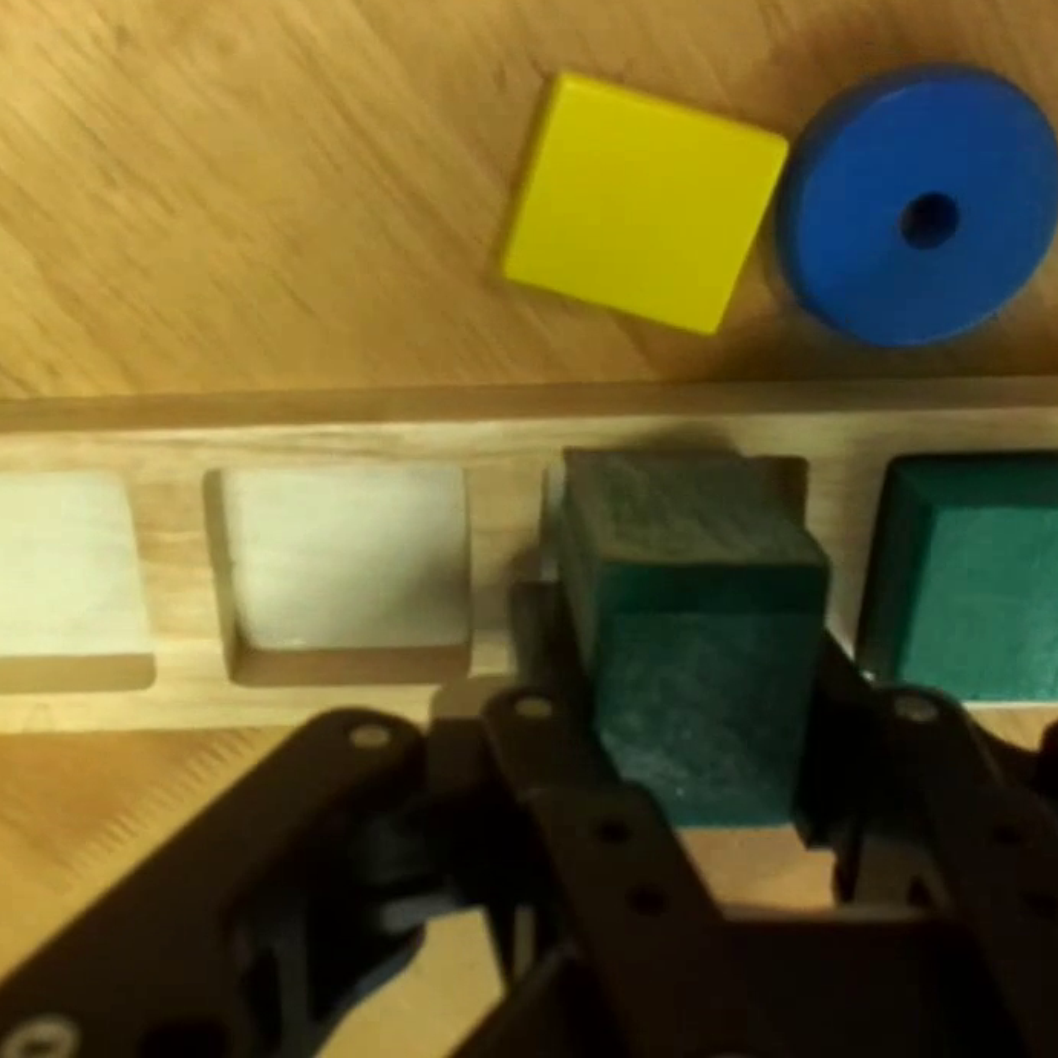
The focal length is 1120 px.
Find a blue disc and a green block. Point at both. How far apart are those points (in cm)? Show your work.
Blue disc: pixel (925, 175), depth ≈ 15.0 cm
Green block: pixel (1008, 527), depth ≈ 15.7 cm
Gap in the image plane ≈ 4.9 cm
Depth gap = 15.7 − 15.0 = 0.7 cm
Total distance = √(gap in the image plane² + depth gap²) = √(4.9² + 0.7²) = 4.9 cm
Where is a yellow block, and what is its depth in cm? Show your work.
Pixel: (654, 175)
Edges: (525, 171), (751, 238)
Span in the image = √((751 − 525)² + (238 − 171)²) = 236 px
Actual span ≈ 3.2 cm
Depth = focal length × actual span ÷ span in the image = 1120 × 3.2 ÷ 236 = 15.2 cm
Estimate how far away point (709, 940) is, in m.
0.083
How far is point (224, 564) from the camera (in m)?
0.179
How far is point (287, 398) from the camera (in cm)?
17.2
